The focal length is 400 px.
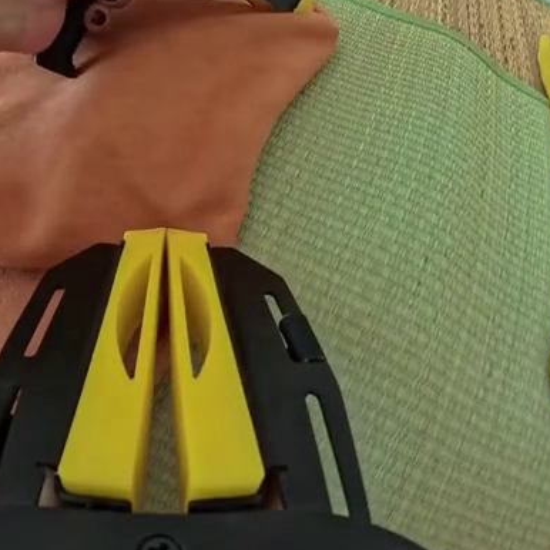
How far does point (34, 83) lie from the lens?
0.714 feet

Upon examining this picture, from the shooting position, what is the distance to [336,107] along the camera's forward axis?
29.3cm

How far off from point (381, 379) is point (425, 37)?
0.328 m

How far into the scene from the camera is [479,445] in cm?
22.9

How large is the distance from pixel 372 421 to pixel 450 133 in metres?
0.227

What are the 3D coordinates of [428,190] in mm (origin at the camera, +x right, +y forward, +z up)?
(111, 277, 57)

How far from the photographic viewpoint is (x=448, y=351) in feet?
0.792

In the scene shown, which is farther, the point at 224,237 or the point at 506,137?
the point at 506,137

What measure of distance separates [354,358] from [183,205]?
0.130 m

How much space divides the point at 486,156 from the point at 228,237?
0.235 metres

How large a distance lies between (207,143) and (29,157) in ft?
0.368

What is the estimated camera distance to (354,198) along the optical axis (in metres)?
0.262

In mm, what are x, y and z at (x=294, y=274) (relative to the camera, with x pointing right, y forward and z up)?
(11, 235, 0)

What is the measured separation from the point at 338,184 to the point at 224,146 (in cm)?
8.0

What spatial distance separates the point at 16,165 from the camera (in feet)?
0.656

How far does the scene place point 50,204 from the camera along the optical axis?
0.198m

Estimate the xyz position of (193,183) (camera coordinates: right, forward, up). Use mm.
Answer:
(-47, 227, 54)

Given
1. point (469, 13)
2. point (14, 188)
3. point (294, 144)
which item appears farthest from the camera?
point (469, 13)

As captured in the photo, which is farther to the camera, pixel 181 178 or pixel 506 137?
pixel 506 137

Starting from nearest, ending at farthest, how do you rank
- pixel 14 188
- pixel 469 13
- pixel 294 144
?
pixel 14 188
pixel 294 144
pixel 469 13

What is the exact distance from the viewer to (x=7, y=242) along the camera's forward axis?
189mm

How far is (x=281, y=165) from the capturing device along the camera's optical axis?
0.859ft

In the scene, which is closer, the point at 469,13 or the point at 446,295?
the point at 446,295
